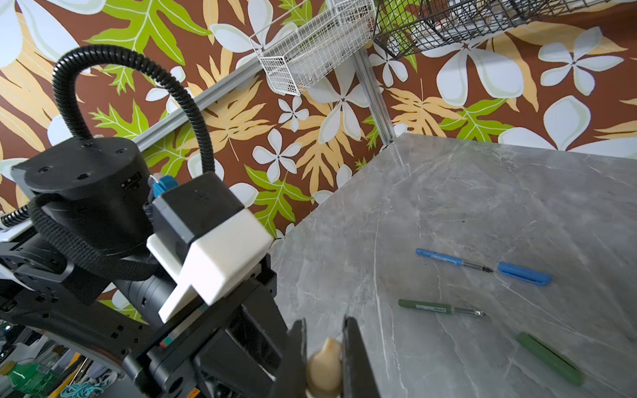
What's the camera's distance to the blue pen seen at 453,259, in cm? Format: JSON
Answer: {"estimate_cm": 41.7}
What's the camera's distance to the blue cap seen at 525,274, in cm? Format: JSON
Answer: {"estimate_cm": 34.7}
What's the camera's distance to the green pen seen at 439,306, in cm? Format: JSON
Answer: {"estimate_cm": 37.6}
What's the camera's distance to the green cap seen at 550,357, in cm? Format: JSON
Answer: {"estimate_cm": 27.8}
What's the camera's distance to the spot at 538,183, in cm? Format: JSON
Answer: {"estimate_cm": 44.6}
